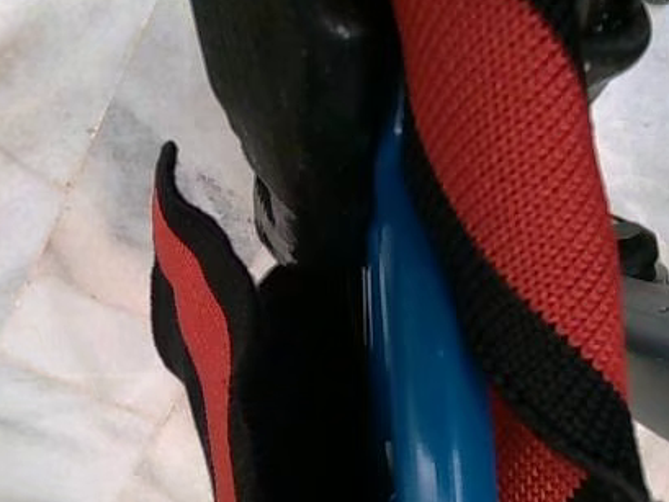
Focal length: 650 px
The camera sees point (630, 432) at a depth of 63 mm.
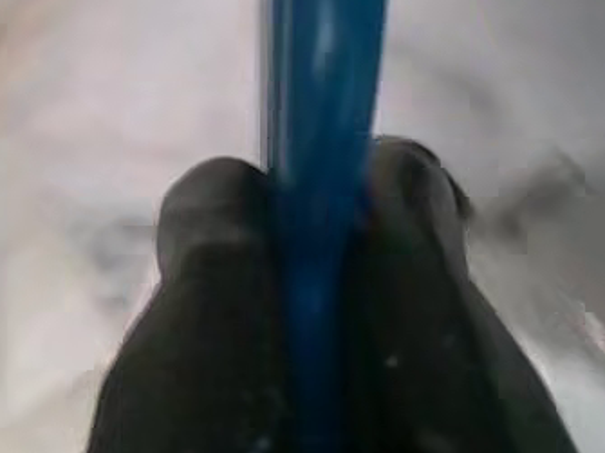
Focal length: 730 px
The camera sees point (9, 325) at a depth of 697 mm.
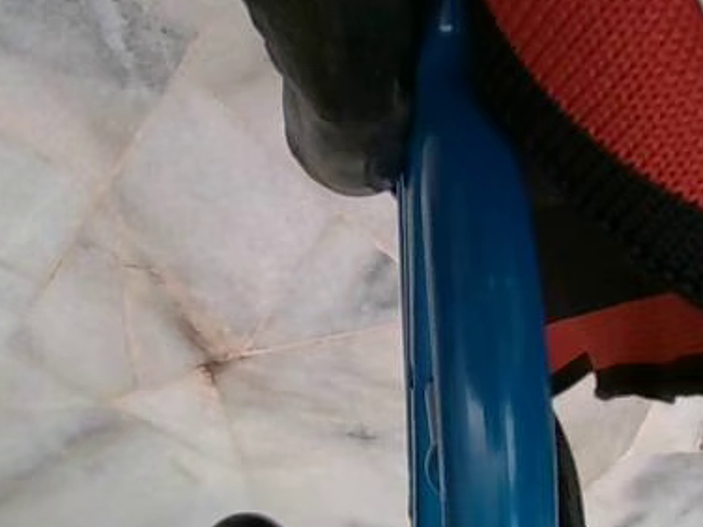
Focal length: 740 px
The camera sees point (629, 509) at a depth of 1067 mm.
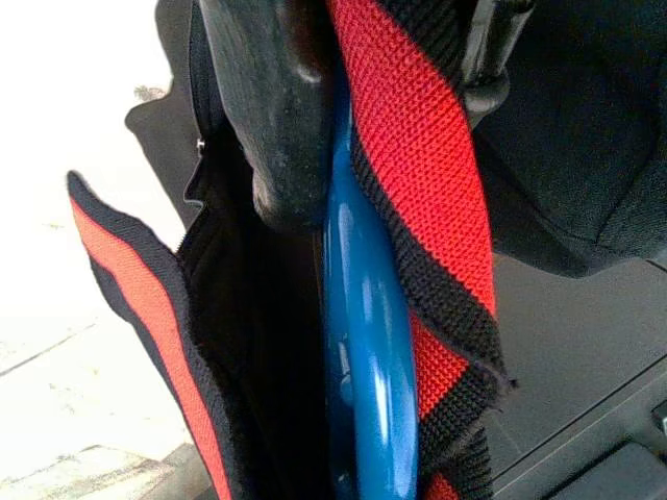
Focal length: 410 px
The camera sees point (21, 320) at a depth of 846 mm.
